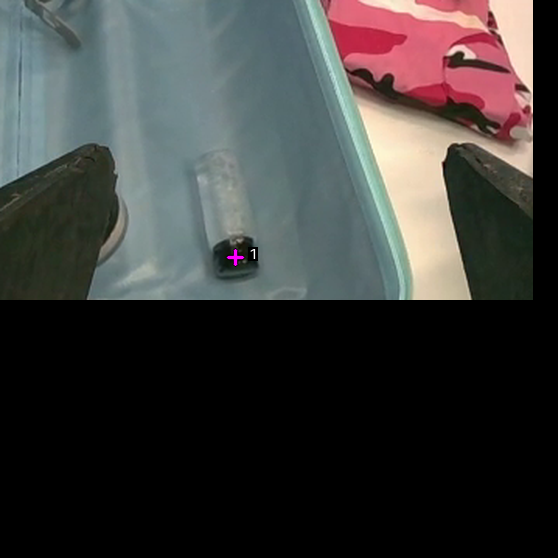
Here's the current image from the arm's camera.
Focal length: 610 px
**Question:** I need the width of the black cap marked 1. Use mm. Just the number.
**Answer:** 31

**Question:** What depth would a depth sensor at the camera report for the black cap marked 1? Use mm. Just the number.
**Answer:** 425

